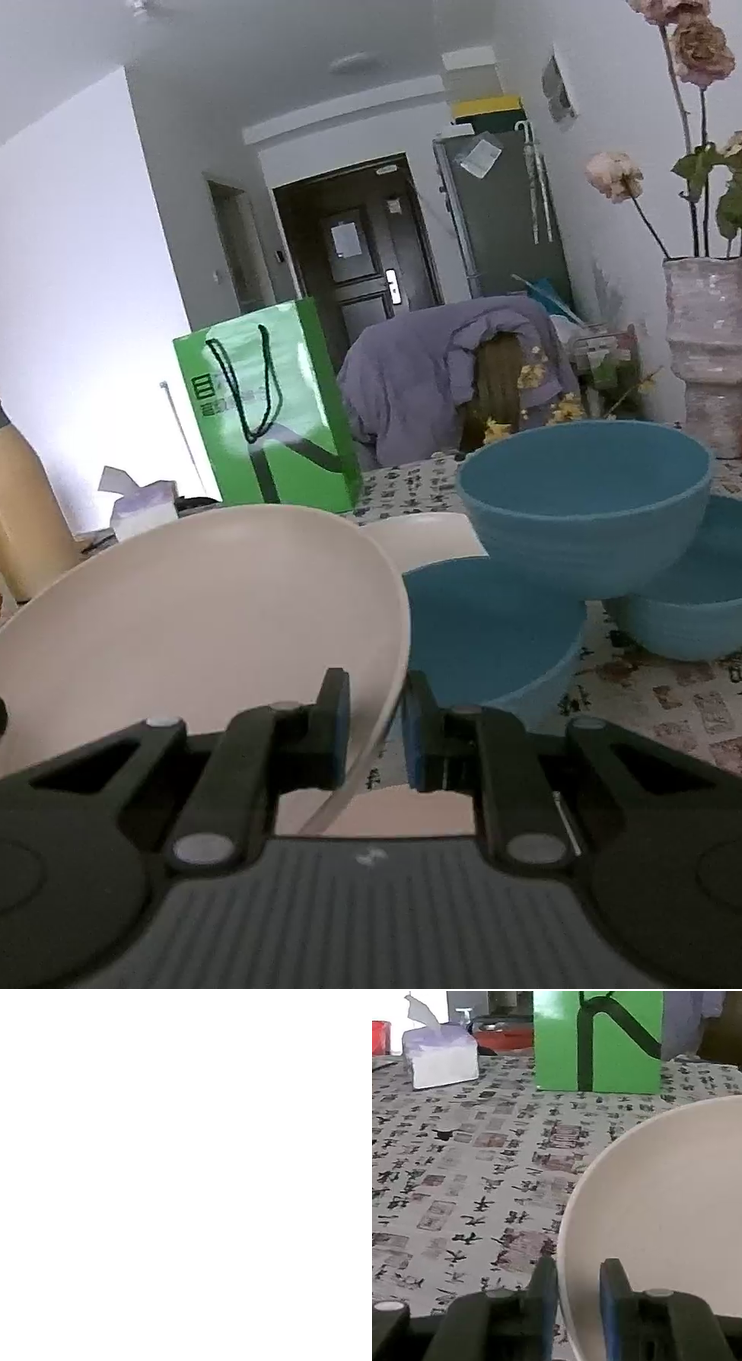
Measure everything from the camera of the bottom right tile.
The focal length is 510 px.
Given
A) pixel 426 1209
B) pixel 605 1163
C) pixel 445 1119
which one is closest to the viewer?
pixel 605 1163

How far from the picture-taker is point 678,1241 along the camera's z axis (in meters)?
0.200

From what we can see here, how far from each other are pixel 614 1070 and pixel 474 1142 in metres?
0.228

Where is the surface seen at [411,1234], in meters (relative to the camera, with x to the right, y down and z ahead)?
(-0.132, 0.054, 0.448)

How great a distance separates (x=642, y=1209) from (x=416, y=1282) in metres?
0.253

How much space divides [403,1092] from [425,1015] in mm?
123

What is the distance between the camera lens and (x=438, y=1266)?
412 mm

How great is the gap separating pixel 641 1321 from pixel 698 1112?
0.136 m

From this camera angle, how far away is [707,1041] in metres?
1.277

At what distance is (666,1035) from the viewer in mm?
1278

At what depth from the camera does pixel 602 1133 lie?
60.5 cm

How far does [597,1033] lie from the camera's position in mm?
674

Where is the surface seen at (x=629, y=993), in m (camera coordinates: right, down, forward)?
(0.095, -0.239, 0.639)

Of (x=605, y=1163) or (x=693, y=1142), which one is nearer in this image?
(x=605, y=1163)

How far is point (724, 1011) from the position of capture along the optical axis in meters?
1.236

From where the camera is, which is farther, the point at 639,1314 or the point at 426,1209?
the point at 426,1209

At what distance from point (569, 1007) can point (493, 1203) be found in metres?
0.316

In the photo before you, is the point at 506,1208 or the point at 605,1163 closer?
the point at 605,1163

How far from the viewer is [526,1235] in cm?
44.5

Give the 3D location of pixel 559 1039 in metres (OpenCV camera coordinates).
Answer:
(0.003, -0.188, 0.686)

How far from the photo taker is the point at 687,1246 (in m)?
0.200

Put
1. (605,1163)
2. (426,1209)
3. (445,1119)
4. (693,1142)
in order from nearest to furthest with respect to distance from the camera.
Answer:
(605,1163)
(693,1142)
(426,1209)
(445,1119)

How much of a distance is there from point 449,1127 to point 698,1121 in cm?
45.6
